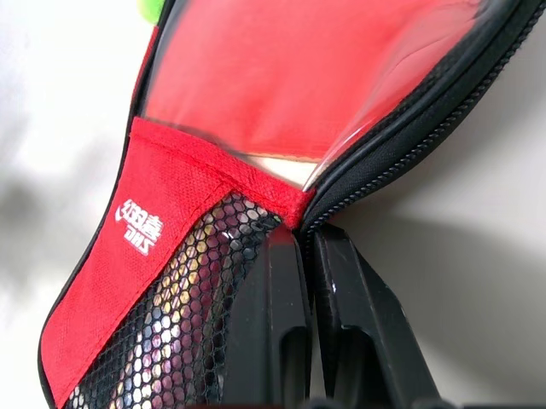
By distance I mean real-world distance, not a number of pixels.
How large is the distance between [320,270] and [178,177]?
0.070m

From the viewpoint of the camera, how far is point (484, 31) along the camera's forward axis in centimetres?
6.4

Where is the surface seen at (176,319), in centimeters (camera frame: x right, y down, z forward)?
(-3.0, 3.7, 10.9)

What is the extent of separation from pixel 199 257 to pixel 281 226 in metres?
0.033

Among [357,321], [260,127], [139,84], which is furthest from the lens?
[139,84]

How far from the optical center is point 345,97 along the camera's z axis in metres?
0.097

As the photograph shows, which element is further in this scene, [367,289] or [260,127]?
[260,127]

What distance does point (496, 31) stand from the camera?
0.063 meters

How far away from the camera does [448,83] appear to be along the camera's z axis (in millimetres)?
65

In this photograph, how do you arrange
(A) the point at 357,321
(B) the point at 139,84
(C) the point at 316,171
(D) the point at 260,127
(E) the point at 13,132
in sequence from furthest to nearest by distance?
(E) the point at 13,132, (B) the point at 139,84, (D) the point at 260,127, (C) the point at 316,171, (A) the point at 357,321

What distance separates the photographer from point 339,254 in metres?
0.074

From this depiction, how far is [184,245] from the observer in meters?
0.113

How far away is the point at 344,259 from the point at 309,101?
0.055 metres

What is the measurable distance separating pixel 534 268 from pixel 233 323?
7.2cm

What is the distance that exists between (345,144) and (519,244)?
1.95 inches

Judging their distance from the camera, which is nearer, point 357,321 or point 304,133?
point 357,321

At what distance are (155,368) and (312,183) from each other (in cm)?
7.9

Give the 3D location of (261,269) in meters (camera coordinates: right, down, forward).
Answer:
(-0.001, 0.014, 0.072)

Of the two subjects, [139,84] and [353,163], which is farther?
[139,84]

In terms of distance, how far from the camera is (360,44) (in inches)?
3.86

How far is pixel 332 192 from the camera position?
8.0 centimetres

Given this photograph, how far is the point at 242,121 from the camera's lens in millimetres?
119

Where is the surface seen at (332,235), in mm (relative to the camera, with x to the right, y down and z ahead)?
(15, 7, 81)
